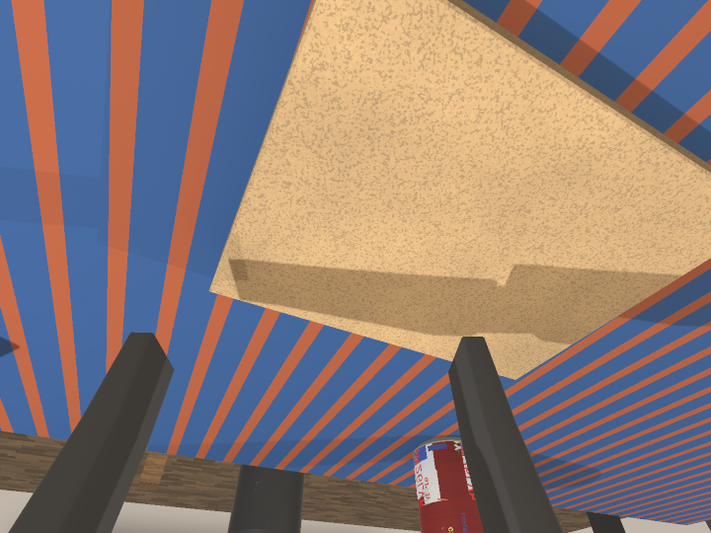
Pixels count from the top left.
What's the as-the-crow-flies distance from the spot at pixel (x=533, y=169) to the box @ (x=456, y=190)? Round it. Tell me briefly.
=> Somewhere around 2 centimeters.
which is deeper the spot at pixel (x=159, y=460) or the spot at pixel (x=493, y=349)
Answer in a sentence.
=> The spot at pixel (x=159, y=460) is the farther one.
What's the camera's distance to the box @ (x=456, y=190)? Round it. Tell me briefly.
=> About 12 centimeters.
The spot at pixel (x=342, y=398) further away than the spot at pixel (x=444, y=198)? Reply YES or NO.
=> YES
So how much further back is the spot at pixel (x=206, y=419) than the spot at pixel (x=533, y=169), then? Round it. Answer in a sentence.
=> I'd say 17 centimeters.
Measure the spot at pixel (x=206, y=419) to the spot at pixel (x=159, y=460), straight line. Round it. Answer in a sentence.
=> I get 211 centimeters.
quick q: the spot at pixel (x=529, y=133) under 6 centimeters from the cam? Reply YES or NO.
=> NO
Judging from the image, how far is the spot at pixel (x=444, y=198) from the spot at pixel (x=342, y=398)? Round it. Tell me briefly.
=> 18 centimeters
